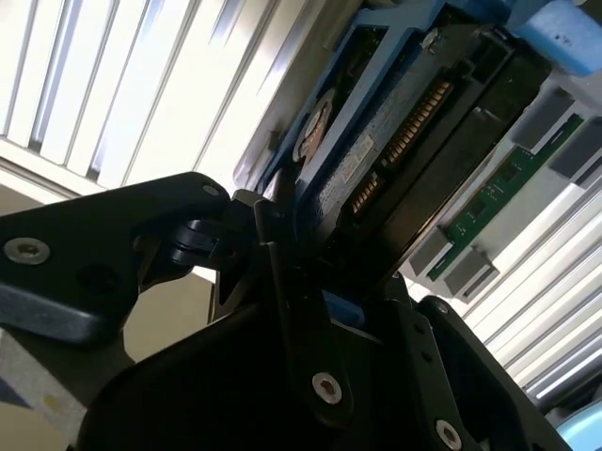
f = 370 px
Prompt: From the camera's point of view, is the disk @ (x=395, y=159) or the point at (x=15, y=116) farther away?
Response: The point at (x=15, y=116)

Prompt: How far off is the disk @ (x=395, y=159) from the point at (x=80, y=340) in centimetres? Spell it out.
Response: Eight centimetres

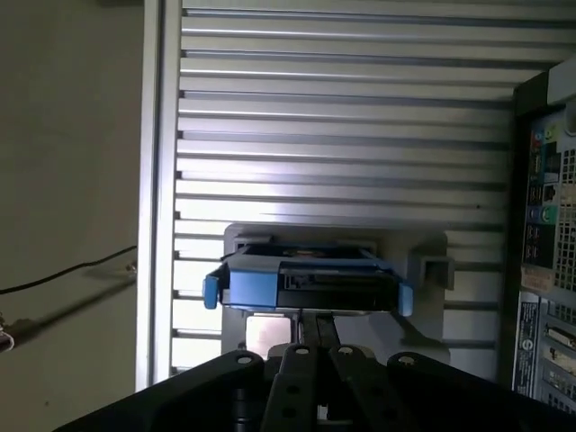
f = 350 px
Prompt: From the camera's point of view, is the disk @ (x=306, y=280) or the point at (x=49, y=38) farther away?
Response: The point at (x=49, y=38)

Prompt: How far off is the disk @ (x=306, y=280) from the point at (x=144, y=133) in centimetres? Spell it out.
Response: Twenty-five centimetres

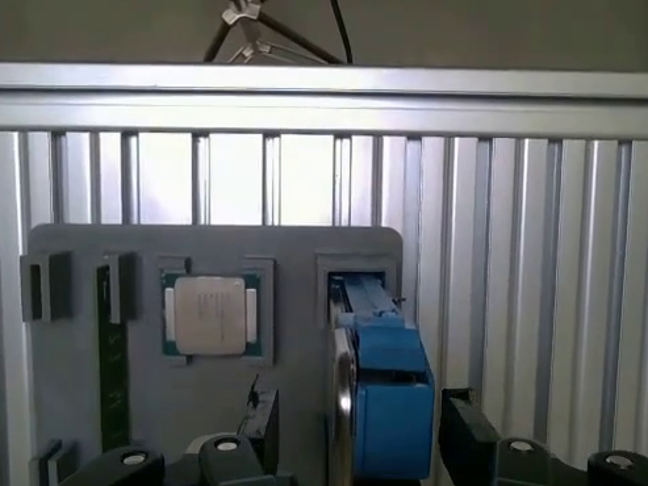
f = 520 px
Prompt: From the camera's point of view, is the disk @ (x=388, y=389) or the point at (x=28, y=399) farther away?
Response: The point at (x=28, y=399)

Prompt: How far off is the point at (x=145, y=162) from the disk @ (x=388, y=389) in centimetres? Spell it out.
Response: Twenty-one centimetres

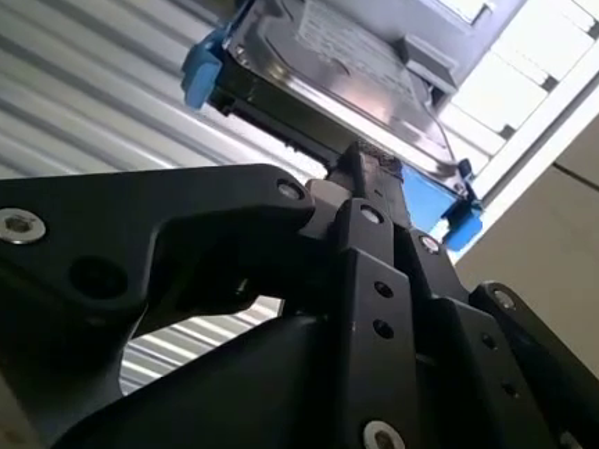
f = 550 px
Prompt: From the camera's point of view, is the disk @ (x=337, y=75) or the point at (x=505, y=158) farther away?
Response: The point at (x=505, y=158)

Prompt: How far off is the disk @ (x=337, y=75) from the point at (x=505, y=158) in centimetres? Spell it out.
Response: Twenty centimetres

